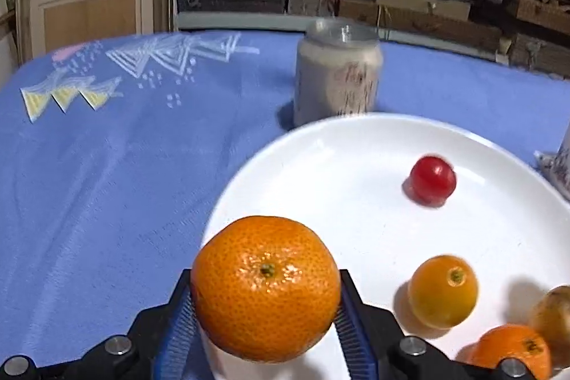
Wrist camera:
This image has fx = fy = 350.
> Given the bright orange mandarin and the white plate, return the one closer to the camera.
The bright orange mandarin is in front.
> Width across the bright orange mandarin, please.
1.7 inches wide.
> Is it the small orange fruit located at (444, 291) or the pale drink can that's closer to the camera?
The small orange fruit is closer to the camera.
> Can you estimate how far the small red fruit located at (433, 179) is from the blue patterned tablecloth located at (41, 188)?
11.3 inches
